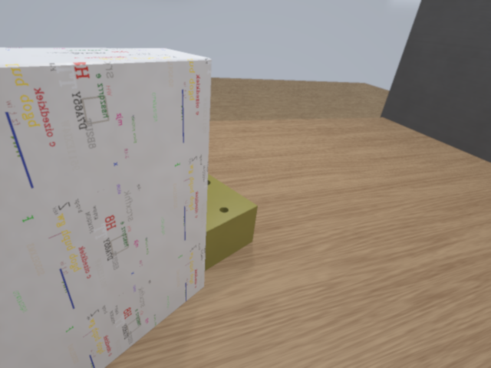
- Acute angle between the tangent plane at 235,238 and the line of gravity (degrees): 0°
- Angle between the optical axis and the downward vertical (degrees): 60°
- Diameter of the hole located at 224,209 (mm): 10 mm
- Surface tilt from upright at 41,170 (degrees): 0°
